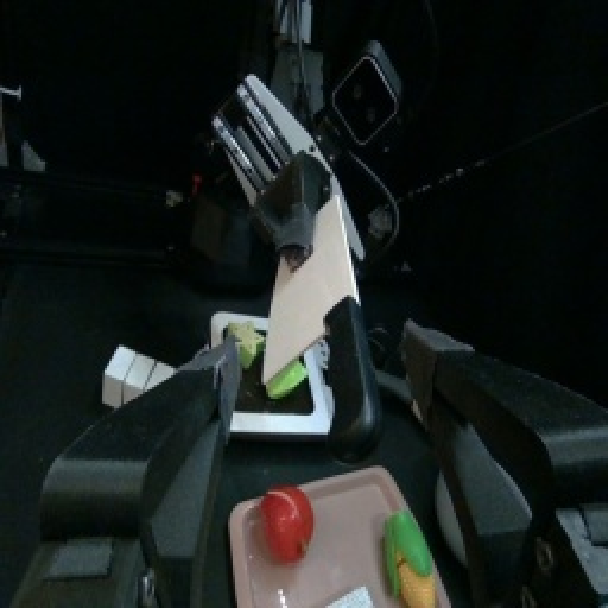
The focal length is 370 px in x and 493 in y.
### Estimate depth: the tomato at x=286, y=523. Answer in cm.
approx. 33.7 centimeters

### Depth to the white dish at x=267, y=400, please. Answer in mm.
approx. 423 millimeters

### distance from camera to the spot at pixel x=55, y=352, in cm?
approx. 39.4 centimeters

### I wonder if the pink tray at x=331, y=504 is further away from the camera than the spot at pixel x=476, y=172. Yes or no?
no

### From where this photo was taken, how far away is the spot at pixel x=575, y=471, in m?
approx. 0.072 meters

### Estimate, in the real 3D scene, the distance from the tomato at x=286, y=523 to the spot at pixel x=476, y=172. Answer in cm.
approx. 48.8 centimeters

